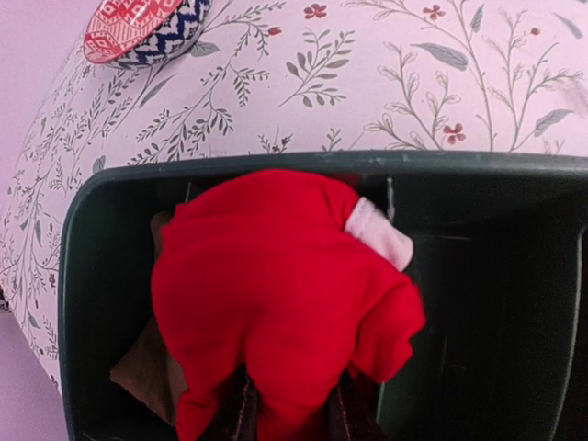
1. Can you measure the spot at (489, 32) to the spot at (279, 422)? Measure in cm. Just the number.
21.9
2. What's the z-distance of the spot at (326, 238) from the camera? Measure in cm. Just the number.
7.1
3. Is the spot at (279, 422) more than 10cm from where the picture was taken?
No.
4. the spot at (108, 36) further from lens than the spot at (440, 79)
Yes.
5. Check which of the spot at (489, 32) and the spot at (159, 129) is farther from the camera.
spot at (159, 129)
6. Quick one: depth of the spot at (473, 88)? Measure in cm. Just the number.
14.3
